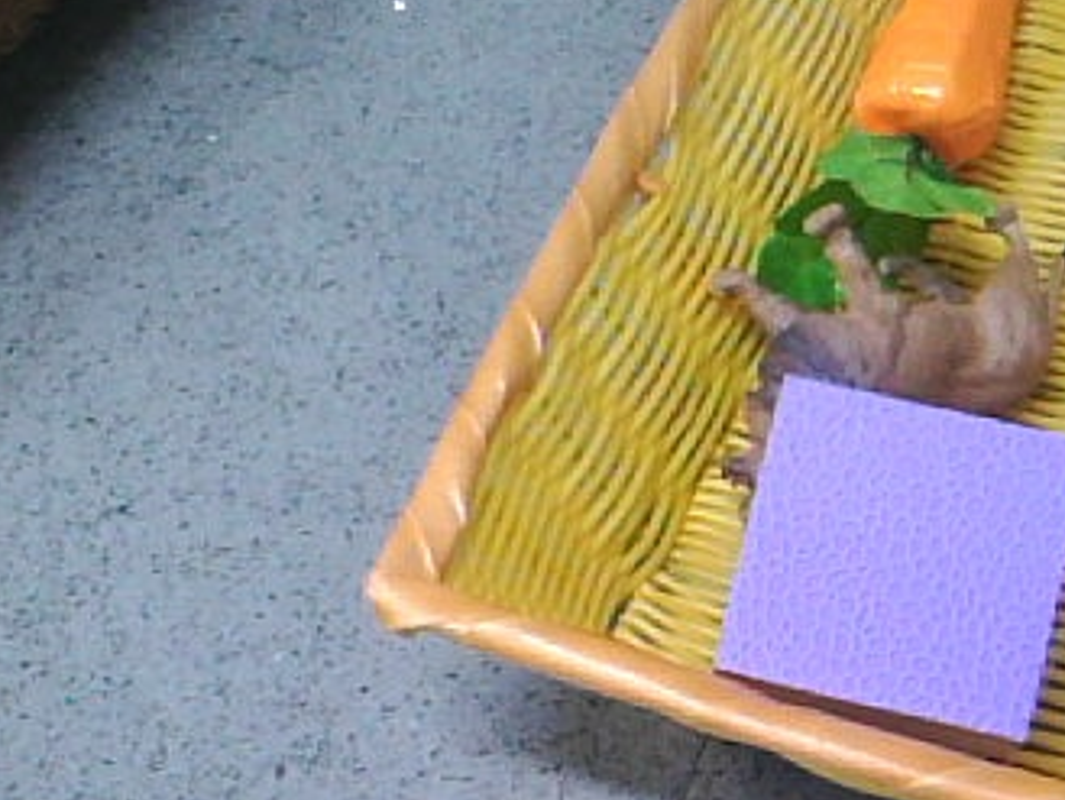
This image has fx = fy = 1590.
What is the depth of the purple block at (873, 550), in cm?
29.6
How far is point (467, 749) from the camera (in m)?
0.37
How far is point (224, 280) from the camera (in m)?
0.46
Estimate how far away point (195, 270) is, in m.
0.46
